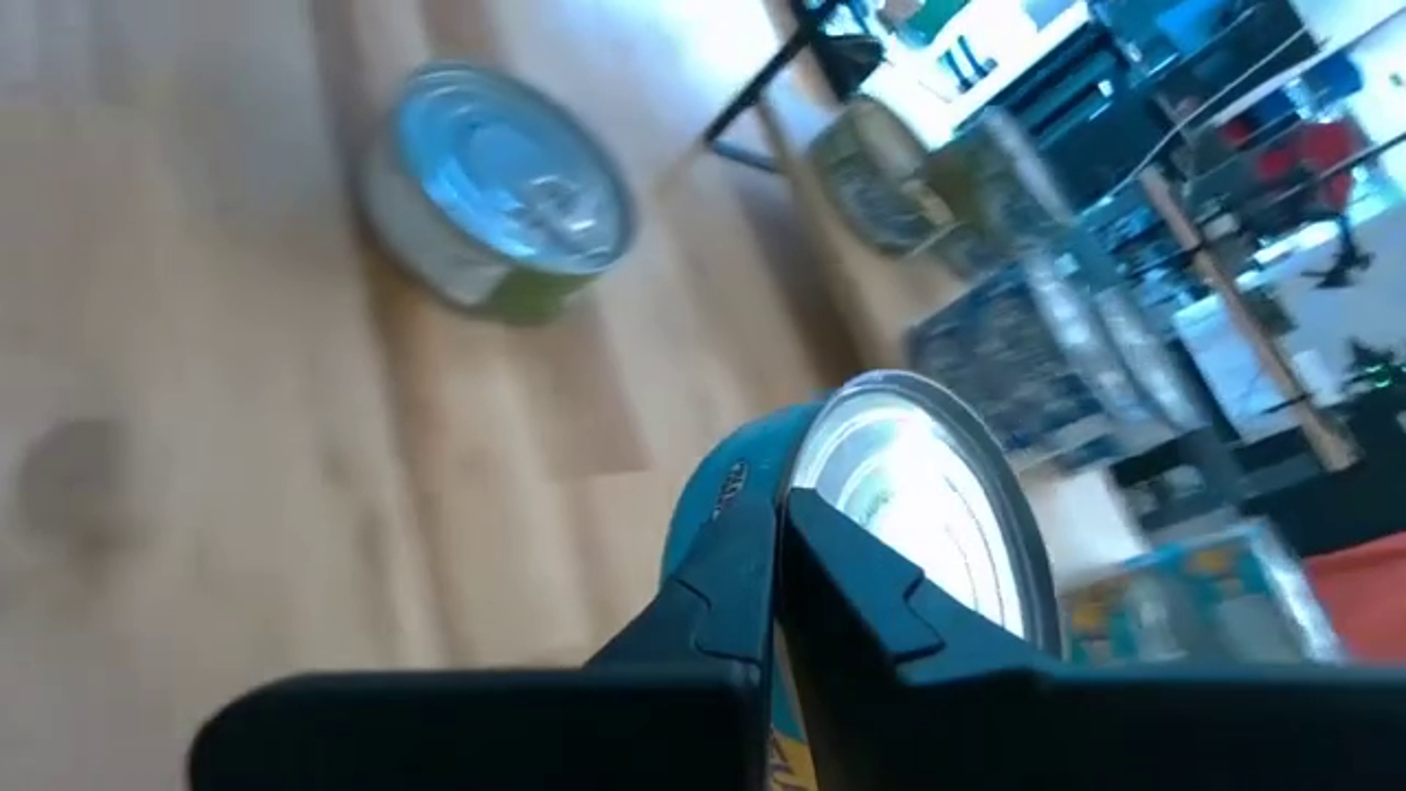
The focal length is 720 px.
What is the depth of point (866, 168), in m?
0.34
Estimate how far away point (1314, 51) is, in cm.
261.7
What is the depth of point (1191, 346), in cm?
321.2
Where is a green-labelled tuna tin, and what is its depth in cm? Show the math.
Location: (495, 194)
Endpoints: (398, 101), (581, 285)
Apparent size = √((581 − 398)² + (285 − 101)²) = 260 px
True size ≈ 7.5 cm
Distance = focal length × true size ÷ apparent size = 720 × 7.5 ÷ 260 = 20.8 cm
